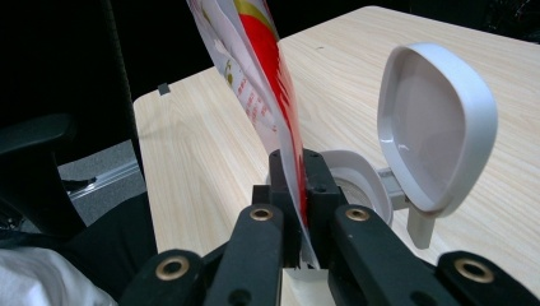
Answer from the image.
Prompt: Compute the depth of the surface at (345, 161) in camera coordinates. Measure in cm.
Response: 19.5 centimetres.

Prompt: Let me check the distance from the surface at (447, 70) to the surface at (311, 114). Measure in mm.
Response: 295 millimetres.

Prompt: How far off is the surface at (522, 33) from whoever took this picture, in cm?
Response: 146.3 centimetres.

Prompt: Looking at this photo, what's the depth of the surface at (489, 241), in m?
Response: 0.227 metres.

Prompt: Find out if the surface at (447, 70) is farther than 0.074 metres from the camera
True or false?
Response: True.

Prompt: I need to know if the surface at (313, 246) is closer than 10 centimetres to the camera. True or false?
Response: True.

